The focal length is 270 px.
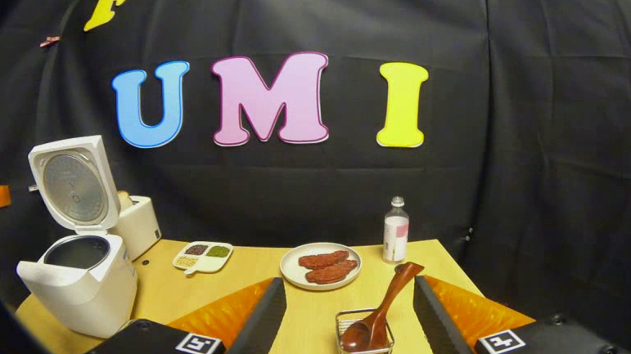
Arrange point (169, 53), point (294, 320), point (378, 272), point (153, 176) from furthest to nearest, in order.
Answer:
1. point (153, 176)
2. point (169, 53)
3. point (378, 272)
4. point (294, 320)

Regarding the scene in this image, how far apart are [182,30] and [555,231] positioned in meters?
1.343

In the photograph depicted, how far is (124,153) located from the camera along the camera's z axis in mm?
740

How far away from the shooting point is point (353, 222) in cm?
85.9

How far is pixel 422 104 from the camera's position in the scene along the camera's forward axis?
2.526 feet

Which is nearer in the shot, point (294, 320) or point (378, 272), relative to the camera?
point (294, 320)

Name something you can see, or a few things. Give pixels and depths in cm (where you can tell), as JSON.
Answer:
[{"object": "white rice cooker", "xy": [78, 273]}, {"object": "wooden spoon", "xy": [380, 314], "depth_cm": 30.9}, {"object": "wire chopstick holder", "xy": [364, 351]}]

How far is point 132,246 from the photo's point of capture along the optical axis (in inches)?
24.13

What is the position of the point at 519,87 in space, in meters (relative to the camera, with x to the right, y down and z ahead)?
(0.668, -0.335, 0.628)

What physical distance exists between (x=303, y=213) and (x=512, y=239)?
71.8 cm

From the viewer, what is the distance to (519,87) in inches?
24.73

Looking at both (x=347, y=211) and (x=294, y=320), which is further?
(x=347, y=211)

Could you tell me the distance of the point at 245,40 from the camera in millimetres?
693

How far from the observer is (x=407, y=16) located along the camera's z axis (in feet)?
2.254

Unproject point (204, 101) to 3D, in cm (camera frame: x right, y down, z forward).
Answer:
(-35.4, -25.8, 73.8)

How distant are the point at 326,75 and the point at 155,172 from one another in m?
0.671

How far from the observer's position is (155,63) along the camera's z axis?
2.170 feet

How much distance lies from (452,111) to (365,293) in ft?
2.307
